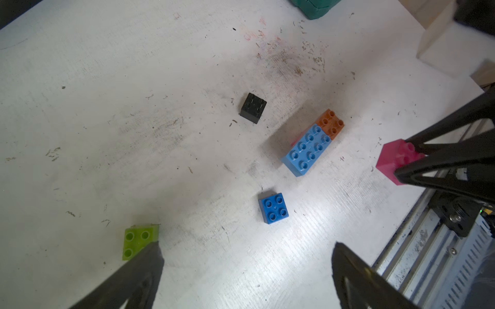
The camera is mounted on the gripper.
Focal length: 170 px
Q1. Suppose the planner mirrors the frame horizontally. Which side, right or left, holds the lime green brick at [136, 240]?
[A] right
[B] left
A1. A

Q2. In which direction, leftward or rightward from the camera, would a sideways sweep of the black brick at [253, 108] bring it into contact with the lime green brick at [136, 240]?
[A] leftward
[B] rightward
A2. A

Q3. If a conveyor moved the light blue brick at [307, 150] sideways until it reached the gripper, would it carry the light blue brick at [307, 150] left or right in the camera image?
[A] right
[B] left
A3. B

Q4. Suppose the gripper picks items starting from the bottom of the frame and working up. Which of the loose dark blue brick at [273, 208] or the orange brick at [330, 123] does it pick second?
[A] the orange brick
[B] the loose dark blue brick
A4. A

